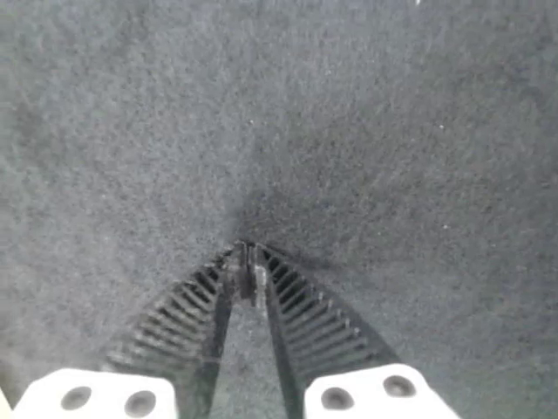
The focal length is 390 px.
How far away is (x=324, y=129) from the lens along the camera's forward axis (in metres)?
0.11

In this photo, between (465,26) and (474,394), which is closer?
(465,26)

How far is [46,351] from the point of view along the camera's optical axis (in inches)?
5.26

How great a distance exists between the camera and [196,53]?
0.335 feet

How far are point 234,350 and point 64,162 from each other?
77 millimetres

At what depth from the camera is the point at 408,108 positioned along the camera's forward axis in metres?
0.10

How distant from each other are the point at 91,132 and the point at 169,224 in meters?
0.03

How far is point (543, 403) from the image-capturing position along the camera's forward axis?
0.13m

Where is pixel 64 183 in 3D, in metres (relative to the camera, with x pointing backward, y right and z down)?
(-0.115, -0.060, -0.006)

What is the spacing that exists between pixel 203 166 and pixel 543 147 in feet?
0.30

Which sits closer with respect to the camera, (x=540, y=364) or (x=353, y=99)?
(x=353, y=99)

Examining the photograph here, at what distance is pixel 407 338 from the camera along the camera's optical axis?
0.12 m

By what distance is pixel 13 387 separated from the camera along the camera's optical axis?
5.48 inches

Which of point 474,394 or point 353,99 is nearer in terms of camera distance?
point 353,99

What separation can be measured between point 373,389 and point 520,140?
0.07 metres

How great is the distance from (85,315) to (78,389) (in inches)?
2.39

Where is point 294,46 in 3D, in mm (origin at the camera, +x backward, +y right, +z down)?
(-100, 5, -40)

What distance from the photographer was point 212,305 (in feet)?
0.31

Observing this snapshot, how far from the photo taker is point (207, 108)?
4.17 inches

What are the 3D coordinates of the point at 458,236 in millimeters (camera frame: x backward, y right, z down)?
(-112, 52, 9)

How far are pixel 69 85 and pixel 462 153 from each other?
4.18 inches
